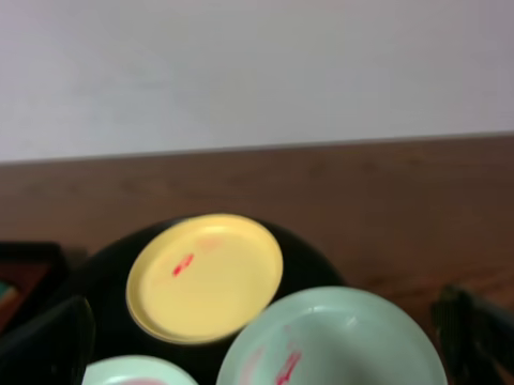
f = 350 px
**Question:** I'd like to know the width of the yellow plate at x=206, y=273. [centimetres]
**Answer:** 18.0 cm, roughly.

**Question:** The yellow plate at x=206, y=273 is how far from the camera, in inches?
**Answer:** Somewhere near 16.8 in.

